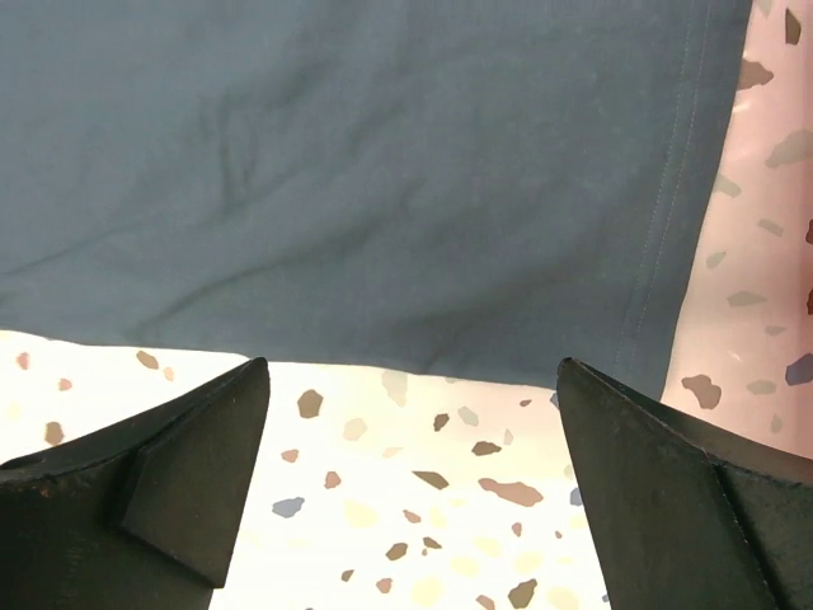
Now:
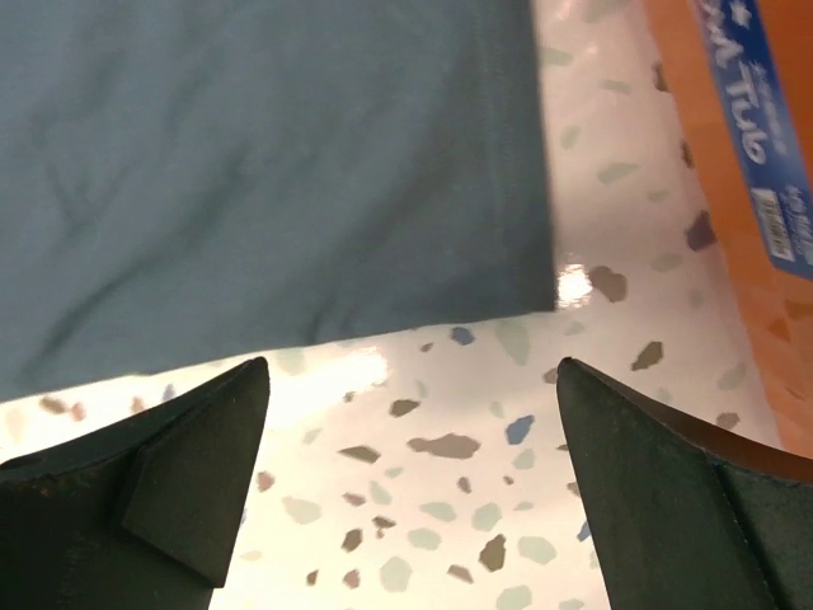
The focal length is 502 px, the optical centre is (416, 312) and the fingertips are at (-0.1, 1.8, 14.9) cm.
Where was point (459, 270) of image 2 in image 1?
[580, 345]
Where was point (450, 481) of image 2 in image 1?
[505, 522]
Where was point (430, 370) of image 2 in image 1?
[520, 423]
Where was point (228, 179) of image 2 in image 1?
[393, 206]
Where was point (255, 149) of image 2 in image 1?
[429, 187]
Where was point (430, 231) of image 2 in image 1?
[565, 305]
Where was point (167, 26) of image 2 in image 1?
[383, 51]
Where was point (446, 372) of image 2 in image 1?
[535, 429]
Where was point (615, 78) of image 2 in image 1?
[773, 219]
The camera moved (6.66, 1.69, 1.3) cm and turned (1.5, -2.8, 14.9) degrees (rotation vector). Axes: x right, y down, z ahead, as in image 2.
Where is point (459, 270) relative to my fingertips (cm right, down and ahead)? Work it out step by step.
Same point in image 1: (580, 345)
Lens distortion: small
Without the rotation = (580, 345) rotated by (-1.5, 2.8, -14.9) degrees = (612, 311)
Shift in x = 612 - 459 = 153 px
Pixels from centre = 612 - 416 = 196 px
Depth = (focal length * move right - pixels from centre * move ahead) / shift = (502 * 6.66 - 196 * 1.3) / 153 = (3343.32 - 254.8) / 153 = 3088.52 / 153 = 20.2 cm
Right of the camera = (x - centre x) * depth / focal length = (459 - 416) * 20.2 / 502 = 1.7 cm
Down from the camera = (y - centre y) * depth / focal length = (270 - 312) * 20.2 / 502 = -1.7 cm
From the fingertips = (right, down, depth) - fingertips = (1.7, -1.7, 20.2) - (-0.1, 1.8, 14.9) = (1.8, -3.5, 5.3) cm
If I closed now, would that point be between the fingertips? no
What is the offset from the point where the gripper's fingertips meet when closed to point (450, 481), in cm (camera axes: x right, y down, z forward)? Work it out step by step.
Same point in image 1: (505, 522)
Lens distortion: small
Without the rotation = (505, 522) rotated by (-1.5, 2.8, -14.9) degrees = (586, 506)
Shift in x = 586 - 450 = 136 px
Pixels from centre = 586 - 416 = 170 px
Depth = (focal length * move right - pixels from centre * move ahead) / shift = (502 * 6.66 - 170 * 1.3) / 136 = (3343.32 - 221) / 136 = 3122.32 / 136 = 23.0 cm
Right of the camera = (x - centre x) * depth / focal length = (450 - 416) * 23.0 / 502 = 1.6 cm
Down from the camera = (y - centre y) * depth / focal length = (481 - 312) * 23.0 / 502 = 7.7 cm
From the fingertips = (right, down, depth) - fingertips = (1.6, 7.7, 23.0) - (-0.1, 1.8, 14.9) = (1.7, 5.9, 8.1) cm
If I closed now, would that point be between the fingertips? no
